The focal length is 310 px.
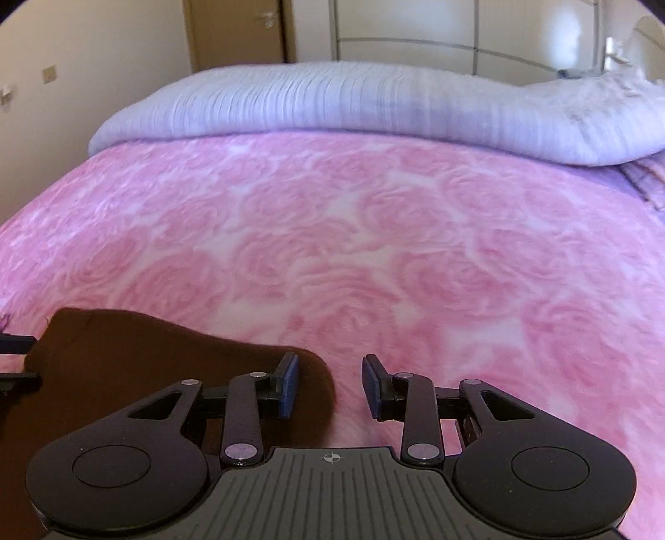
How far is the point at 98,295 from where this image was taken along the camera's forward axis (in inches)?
10.27

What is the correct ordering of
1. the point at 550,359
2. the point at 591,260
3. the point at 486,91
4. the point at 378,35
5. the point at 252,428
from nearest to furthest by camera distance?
the point at 252,428, the point at 550,359, the point at 591,260, the point at 486,91, the point at 378,35

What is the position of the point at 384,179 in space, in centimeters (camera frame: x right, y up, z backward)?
(6.9, 15.4, -41.8)

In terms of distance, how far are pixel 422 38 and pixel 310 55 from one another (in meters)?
0.680

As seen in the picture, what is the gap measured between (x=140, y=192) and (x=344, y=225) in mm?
376

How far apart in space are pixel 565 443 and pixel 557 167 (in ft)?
2.094

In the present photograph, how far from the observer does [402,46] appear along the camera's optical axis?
1345 mm

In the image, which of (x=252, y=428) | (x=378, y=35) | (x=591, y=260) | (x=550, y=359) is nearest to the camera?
(x=252, y=428)

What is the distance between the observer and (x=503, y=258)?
0.292 meters

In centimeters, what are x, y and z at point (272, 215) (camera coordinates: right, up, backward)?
(-7.5, 8.7, -35.7)

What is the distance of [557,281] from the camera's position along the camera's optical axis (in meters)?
0.265

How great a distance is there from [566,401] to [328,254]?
24.7cm

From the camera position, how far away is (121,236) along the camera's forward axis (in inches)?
13.49

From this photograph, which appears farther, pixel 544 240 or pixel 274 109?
pixel 274 109

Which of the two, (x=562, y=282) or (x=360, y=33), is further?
(x=360, y=33)

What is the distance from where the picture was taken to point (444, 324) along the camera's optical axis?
23.3cm

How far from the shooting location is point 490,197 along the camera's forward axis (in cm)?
38.6

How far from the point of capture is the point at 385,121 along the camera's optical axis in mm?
502

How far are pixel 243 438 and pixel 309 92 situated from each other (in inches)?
24.06

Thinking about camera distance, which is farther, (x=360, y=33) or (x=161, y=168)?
(x=360, y=33)

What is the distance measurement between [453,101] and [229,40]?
1.812 metres

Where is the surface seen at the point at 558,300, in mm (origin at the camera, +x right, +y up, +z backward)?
(217, -12, -245)

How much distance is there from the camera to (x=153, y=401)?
72 mm
